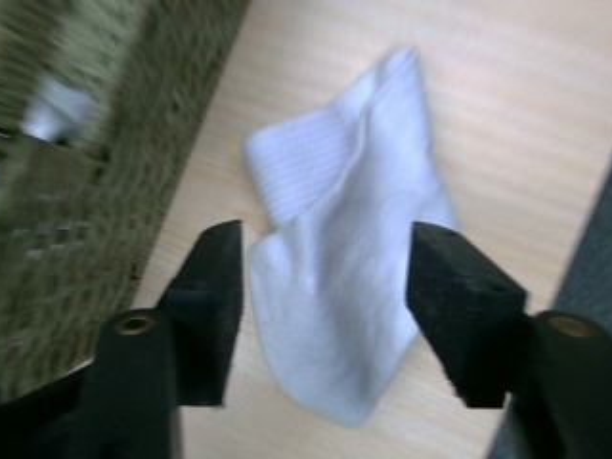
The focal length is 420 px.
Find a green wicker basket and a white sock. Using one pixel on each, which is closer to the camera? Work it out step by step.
Green wicker basket: pixel (2, 295), depth ≈ 11.2 cm
White sock: pixel (345, 176), depth ≈ 16.4 cm
Compare the depths: 11.2 < 16.4
Closer to the camera: green wicker basket
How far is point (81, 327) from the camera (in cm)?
16.1
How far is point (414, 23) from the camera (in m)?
0.182
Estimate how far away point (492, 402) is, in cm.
7.4
